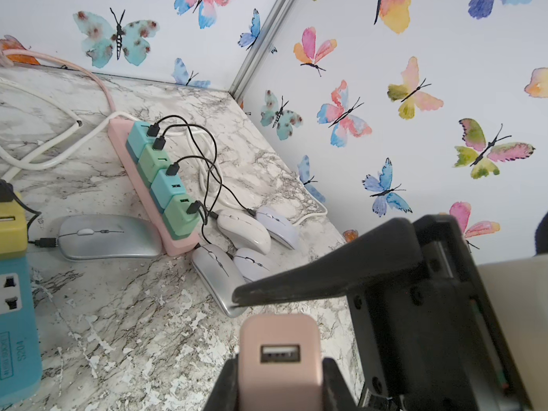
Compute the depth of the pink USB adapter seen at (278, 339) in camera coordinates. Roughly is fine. 8cm.
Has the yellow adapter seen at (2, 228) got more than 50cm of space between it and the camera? Nope.
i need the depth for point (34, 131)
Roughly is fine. 36cm.
